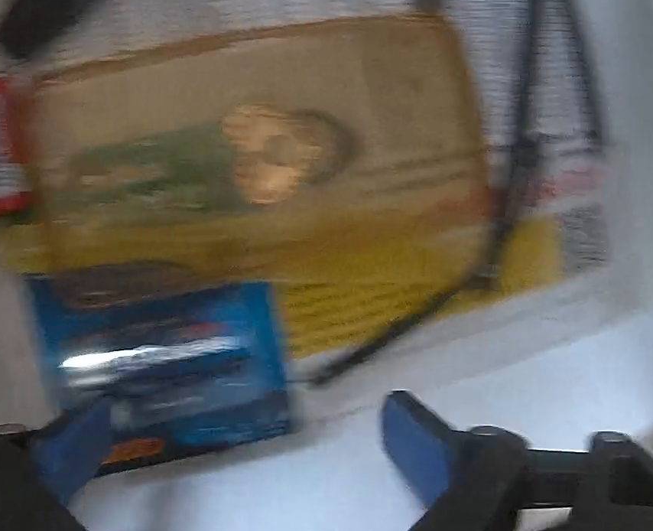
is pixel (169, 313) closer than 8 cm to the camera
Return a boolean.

false

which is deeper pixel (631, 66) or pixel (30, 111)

pixel (631, 66)

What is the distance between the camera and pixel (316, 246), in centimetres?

20 cm

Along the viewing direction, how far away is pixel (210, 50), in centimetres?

18 cm

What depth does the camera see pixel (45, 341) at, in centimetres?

18 cm

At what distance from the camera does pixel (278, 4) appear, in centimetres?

19 cm

